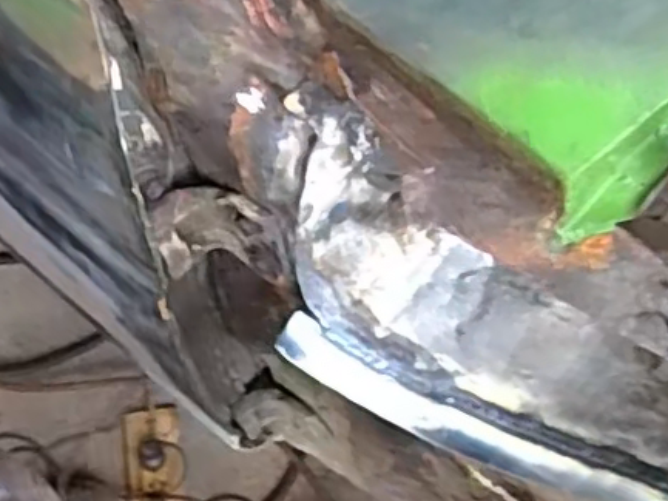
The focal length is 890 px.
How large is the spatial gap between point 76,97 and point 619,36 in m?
0.245

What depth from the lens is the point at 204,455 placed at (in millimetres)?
1329

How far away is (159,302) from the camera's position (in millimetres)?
484

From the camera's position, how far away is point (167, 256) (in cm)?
47.6

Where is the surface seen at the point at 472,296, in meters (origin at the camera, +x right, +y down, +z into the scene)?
(0.078, 0.026, 0.498)

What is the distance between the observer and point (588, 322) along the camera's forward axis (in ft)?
1.602

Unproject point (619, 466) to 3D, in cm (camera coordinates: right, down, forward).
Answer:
(13.9, 10.6, 43.2)

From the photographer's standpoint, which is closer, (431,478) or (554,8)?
(554,8)

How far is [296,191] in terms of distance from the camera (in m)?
0.426

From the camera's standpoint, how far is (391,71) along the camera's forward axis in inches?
15.60

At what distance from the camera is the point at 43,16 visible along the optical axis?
0.419 m

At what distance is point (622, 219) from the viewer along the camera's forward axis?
39.0 cm

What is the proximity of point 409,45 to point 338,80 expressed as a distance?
0.036 metres

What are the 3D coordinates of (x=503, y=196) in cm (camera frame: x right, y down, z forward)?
(7.5, -2.4, 39.3)

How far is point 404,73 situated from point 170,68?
0.110 metres

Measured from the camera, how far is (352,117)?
419 millimetres

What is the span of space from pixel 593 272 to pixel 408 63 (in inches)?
4.71

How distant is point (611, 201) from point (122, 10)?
239 mm

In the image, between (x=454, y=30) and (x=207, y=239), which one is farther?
(x=207, y=239)

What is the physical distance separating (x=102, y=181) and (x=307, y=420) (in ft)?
1.240

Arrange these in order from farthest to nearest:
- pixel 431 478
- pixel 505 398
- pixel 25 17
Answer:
pixel 431 478
pixel 505 398
pixel 25 17

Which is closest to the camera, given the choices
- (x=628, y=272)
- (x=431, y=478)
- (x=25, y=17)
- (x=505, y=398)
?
(x=628, y=272)
